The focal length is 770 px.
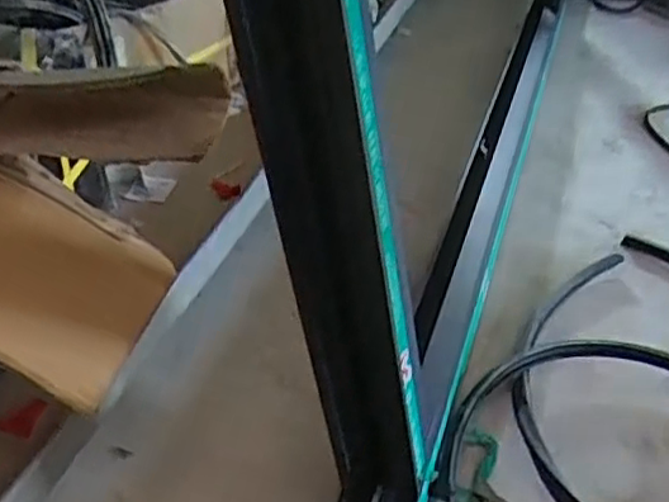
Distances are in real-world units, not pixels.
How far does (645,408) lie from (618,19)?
37.94 inches

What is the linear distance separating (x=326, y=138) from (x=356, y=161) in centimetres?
2.4

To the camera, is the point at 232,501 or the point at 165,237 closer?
the point at 232,501

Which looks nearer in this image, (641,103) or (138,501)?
(138,501)

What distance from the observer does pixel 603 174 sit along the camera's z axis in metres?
1.09

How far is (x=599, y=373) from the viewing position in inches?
31.00

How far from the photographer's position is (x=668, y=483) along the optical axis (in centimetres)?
71.0

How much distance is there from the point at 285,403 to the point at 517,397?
0.759ft

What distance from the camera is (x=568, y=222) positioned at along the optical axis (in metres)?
1.01

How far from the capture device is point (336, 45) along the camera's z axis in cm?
41.4

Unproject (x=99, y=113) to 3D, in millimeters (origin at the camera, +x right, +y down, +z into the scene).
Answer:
(-163, -95, 531)

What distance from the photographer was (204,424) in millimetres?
726

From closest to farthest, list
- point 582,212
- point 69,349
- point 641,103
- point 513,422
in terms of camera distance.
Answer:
point 69,349 < point 513,422 < point 582,212 < point 641,103

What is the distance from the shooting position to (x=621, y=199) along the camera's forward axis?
104.4 centimetres

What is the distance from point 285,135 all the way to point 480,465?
15.84 inches

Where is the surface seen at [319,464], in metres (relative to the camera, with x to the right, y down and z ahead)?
(-0.014, 0.198, 0.713)

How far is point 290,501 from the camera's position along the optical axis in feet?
2.24

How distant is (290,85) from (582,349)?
0.50 metres

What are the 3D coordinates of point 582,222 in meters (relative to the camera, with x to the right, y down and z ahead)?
(0.322, -0.037, 1.009)

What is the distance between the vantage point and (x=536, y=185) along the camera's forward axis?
1.04 metres

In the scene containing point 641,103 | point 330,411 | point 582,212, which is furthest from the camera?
point 641,103

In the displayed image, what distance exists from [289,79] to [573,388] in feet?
1.65

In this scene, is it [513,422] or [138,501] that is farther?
[513,422]
